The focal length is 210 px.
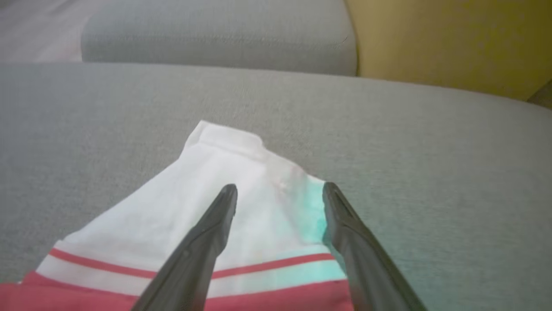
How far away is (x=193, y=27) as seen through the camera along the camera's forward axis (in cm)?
37.7

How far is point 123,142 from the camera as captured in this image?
0.568 feet

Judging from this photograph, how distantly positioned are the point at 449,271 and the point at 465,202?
0.058 metres

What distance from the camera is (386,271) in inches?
2.47

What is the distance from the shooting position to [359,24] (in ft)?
1.431

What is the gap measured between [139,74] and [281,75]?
0.162m

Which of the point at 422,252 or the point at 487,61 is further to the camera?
the point at 487,61

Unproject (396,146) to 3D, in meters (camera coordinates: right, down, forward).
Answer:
(0.103, -0.022, 0.181)

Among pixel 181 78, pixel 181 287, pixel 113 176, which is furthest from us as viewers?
pixel 181 78

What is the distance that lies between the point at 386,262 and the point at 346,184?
9.4 cm

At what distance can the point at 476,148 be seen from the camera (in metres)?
0.187

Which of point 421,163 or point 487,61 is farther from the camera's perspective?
point 487,61

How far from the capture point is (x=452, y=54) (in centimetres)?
31.2

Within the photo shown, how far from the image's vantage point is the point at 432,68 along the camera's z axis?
335 mm

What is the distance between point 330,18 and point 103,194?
46.6 centimetres

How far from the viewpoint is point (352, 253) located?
0.241 ft

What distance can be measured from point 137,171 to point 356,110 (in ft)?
0.652

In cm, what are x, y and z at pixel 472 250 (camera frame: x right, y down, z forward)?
(12.8, 5.1, 13.4)

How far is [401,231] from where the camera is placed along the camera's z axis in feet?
0.455

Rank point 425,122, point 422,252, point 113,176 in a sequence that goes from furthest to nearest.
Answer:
point 425,122 > point 113,176 > point 422,252

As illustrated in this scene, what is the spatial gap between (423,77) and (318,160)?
12.51 inches

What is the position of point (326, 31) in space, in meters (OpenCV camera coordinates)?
(0.093, -0.261, 0.389)

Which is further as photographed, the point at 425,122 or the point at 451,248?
the point at 425,122
